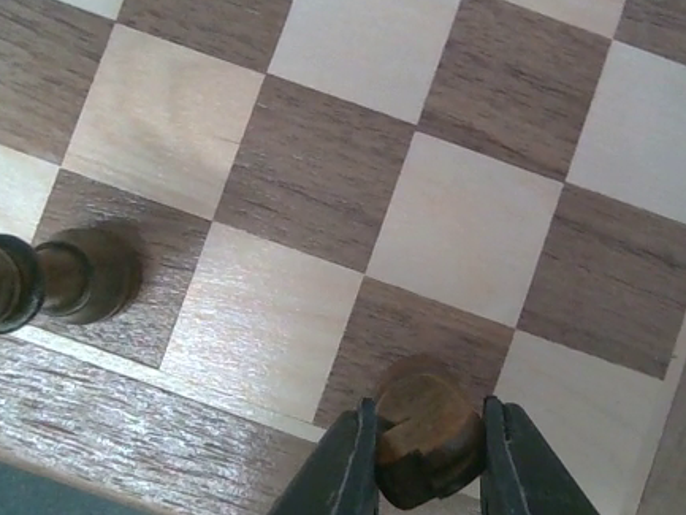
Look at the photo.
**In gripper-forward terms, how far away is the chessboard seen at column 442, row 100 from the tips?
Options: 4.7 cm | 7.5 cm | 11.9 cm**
4.7 cm

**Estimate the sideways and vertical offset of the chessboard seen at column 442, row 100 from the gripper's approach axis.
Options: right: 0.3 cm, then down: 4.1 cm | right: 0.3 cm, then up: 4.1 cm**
right: 0.3 cm, then up: 4.1 cm

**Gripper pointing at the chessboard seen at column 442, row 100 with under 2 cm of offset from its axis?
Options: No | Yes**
No

